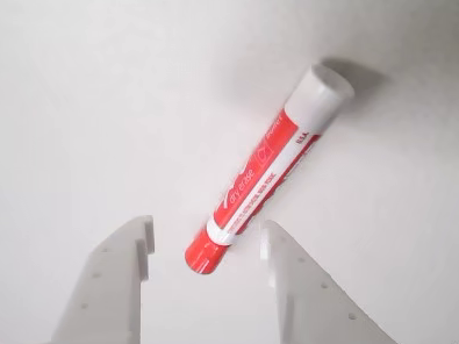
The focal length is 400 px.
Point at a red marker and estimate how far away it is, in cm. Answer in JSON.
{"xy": [267, 169], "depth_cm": 16.1}
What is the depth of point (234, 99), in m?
0.164
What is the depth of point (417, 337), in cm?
26.8
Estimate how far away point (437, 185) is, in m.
0.184
